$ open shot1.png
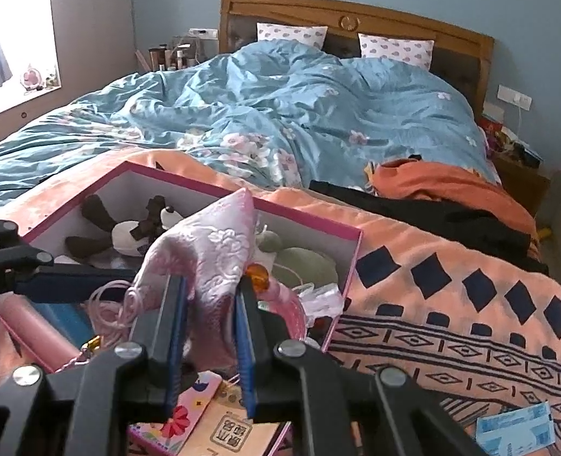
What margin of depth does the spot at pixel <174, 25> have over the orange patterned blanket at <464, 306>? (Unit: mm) 1795 millimetres behind.
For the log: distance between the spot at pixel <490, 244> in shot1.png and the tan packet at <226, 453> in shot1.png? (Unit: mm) That's roughly 570 millimetres.
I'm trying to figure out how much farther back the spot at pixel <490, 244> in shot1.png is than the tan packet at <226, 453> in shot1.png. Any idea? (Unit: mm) 354 millimetres.
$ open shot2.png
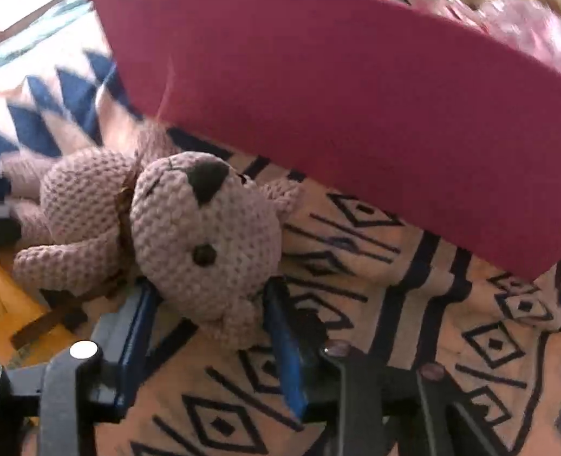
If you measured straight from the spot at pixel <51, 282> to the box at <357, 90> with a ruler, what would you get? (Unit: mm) That's roughly 145 millimetres.
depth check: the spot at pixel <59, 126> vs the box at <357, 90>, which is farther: That's the spot at pixel <59, 126>.
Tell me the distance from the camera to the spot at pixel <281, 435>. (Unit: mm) I'd say 117 millimetres.
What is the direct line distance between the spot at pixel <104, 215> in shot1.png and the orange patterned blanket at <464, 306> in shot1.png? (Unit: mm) Straight line: 456 millimetres.
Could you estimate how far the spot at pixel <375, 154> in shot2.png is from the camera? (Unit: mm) 147 millimetres or so.
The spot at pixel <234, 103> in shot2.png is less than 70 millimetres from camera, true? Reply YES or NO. NO
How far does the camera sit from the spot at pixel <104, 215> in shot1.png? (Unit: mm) Its depth is about 335 millimetres.
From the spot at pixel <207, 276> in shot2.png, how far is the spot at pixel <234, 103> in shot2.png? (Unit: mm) The distance is about 102 millimetres.
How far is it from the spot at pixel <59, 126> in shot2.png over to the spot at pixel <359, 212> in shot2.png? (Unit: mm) About 206 millimetres, straight-line.
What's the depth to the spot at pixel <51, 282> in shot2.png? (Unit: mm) Somewhere near 108 millimetres.
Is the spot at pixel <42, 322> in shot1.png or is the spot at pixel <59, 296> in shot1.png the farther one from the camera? My answer is the spot at pixel <42, 322> in shot1.png.
